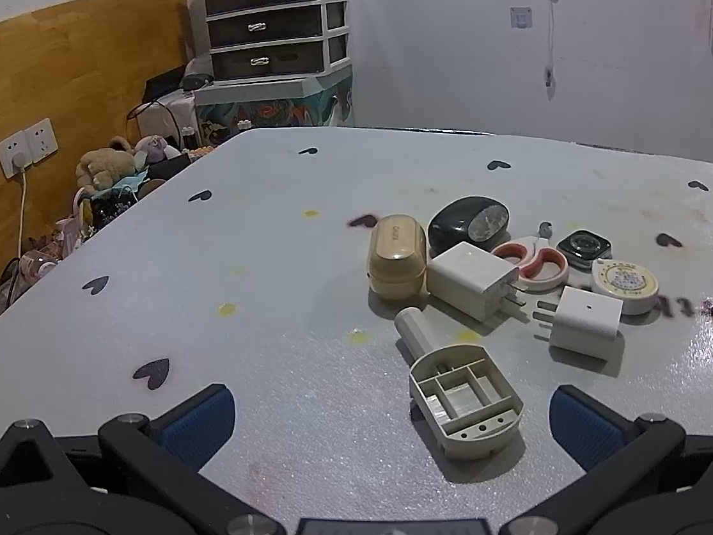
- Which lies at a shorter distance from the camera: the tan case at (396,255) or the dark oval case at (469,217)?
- The tan case.
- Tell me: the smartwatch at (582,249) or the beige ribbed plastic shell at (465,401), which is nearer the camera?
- The beige ribbed plastic shell.
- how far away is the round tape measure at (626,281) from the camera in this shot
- Approximately 12.3 inches.
